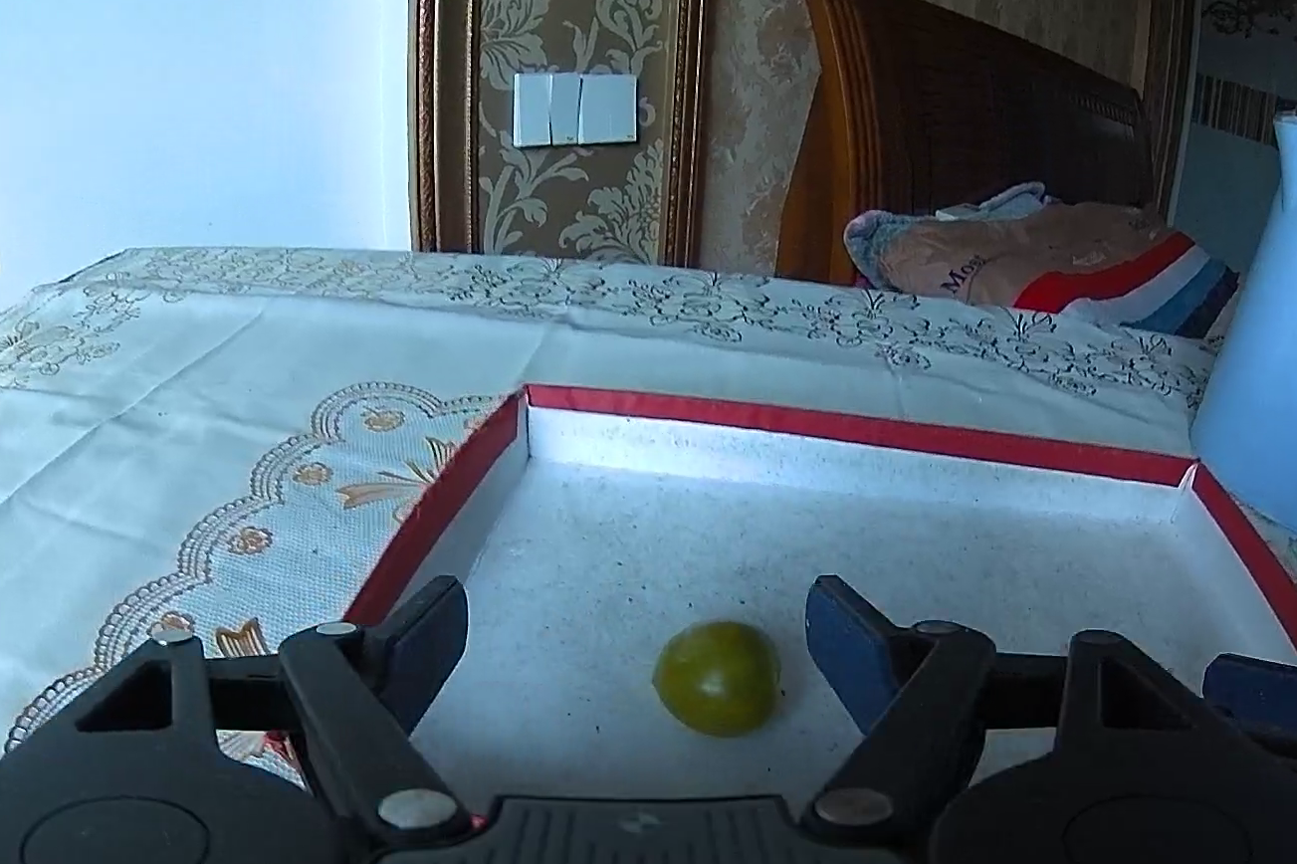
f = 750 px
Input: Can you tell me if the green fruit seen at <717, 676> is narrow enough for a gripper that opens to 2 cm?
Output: No
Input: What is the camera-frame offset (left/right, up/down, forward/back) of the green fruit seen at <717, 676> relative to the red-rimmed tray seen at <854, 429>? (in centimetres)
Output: Left 6.8 cm, down 6.1 cm, back 11.2 cm
